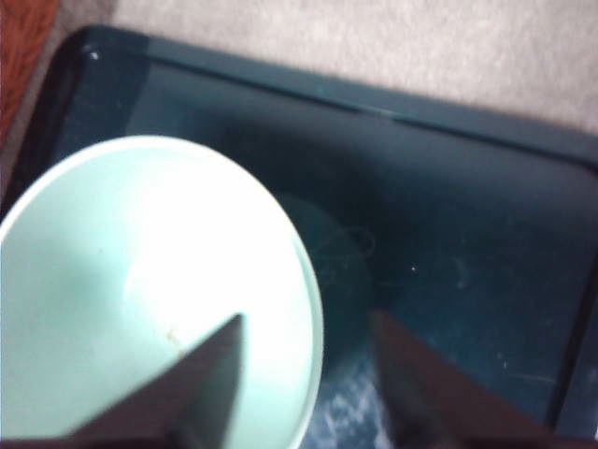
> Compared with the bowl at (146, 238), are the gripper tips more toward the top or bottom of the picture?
bottom
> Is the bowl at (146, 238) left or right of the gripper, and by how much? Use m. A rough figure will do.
left by 0.07 meters
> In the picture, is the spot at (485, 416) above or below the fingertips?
below
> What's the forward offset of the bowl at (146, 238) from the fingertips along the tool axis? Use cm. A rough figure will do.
around 6 centimeters
